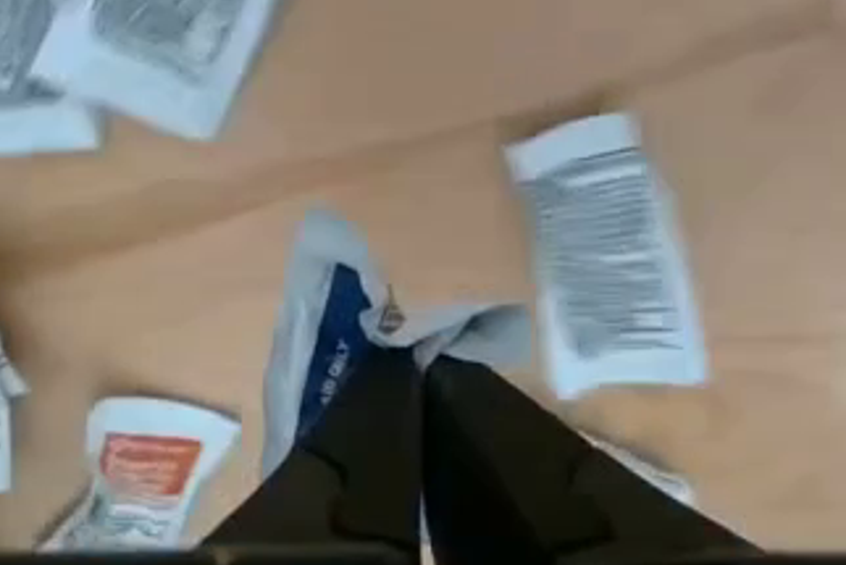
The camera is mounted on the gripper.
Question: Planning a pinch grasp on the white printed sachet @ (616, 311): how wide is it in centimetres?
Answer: 2.7 centimetres.

